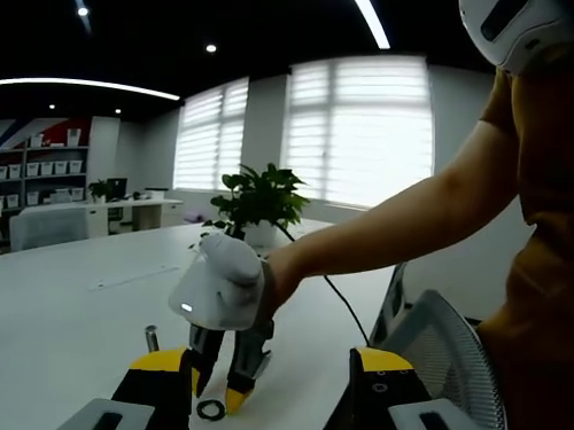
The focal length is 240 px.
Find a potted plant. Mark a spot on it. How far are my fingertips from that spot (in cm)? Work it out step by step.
Where the fingertips would meet: pixel (268, 359), depth ≈ 11.6 cm
Potted plant: pixel (263, 202), depth ≈ 97.8 cm
Ahead = object depth - fingertip depth = 97.8 - 11.6 = 86.2 cm
Right of the fingertips ≈ 0.5 cm
Down from the fingertips ≈ -23.6 cm
Straight-line distance = √(ahead² + right² + down²) = √(86.2² + 0.5² + (-23.6)²) = 89.4 cm
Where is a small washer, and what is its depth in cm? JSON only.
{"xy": [203, 405], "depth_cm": 25.3}
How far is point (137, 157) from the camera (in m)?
4.123
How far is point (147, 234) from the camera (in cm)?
119.6
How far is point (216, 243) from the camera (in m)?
0.183
